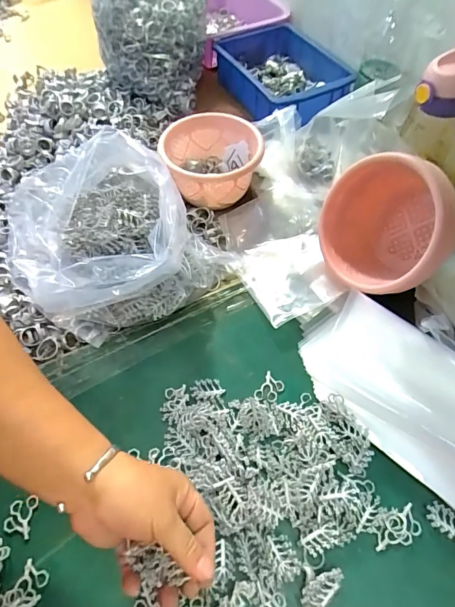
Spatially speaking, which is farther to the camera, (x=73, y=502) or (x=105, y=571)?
(x=105, y=571)

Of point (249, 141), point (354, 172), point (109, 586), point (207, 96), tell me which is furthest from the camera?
point (207, 96)

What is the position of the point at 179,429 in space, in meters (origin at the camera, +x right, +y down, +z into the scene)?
(-0.050, 0.132, 0.402)

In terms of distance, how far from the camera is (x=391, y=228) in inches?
19.47

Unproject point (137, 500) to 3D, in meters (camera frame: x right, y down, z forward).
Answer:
(-0.063, 0.137, 0.269)

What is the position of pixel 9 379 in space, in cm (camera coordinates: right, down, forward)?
(-15.1, 5.3, 26.9)

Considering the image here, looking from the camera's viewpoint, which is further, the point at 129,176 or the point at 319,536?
the point at 129,176

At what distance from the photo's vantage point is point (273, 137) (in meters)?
0.63

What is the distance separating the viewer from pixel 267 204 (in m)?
0.56

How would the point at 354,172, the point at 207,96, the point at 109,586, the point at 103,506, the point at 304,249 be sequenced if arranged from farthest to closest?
1. the point at 207,96
2. the point at 304,249
3. the point at 354,172
4. the point at 109,586
5. the point at 103,506

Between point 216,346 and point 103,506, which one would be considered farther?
point 216,346

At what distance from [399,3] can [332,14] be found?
196mm

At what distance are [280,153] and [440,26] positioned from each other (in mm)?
267

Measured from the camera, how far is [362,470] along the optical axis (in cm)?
38.6

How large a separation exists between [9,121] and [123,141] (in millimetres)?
443

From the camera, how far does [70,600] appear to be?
0.33 meters

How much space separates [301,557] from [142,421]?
198mm

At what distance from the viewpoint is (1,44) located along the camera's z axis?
104.6cm

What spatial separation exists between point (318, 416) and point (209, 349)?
0.14m

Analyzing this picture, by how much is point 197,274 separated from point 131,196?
119 mm

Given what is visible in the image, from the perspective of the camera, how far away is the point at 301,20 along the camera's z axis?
0.71 meters

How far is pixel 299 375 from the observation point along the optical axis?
0.44 meters

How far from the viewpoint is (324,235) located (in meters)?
0.51
